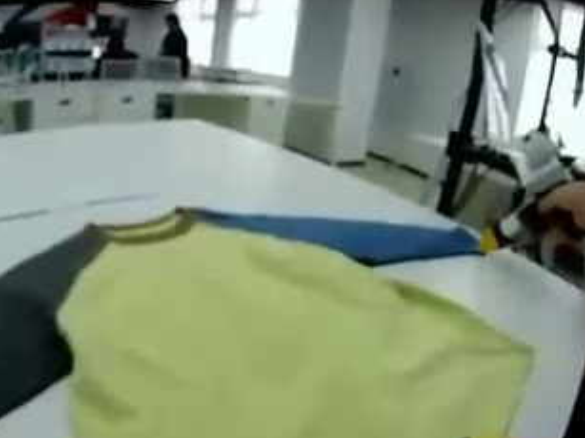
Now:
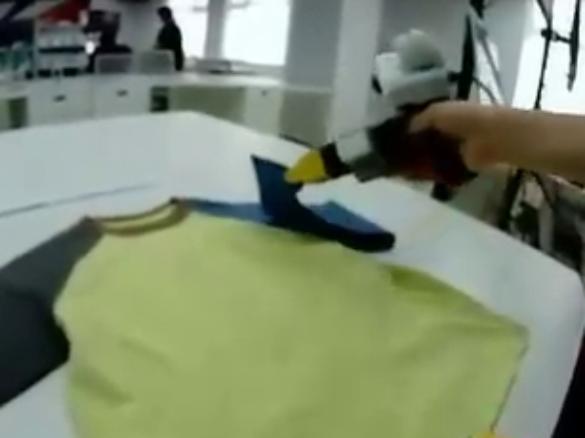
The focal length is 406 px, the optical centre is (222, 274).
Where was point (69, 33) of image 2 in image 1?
[76, 37]
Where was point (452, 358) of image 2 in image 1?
[458, 378]
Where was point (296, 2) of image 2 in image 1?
[303, 13]
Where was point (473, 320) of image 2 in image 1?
[478, 339]
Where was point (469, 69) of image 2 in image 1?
[477, 86]
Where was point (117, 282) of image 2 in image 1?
[122, 293]
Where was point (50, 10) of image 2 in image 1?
[58, 13]
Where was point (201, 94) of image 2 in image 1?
[206, 102]
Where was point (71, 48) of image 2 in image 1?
[78, 52]
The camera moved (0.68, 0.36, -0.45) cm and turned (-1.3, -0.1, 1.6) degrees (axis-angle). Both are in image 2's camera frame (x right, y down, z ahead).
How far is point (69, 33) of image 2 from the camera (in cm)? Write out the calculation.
Match in image 1: (76, 37)
Lens distortion: too large to triangulate
Depth by eye ≈ 480.2 cm
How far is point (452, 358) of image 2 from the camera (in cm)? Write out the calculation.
Match in image 1: (458, 378)
Lens distortion: too large to triangulate
Depth by eye ≈ 28.6 cm
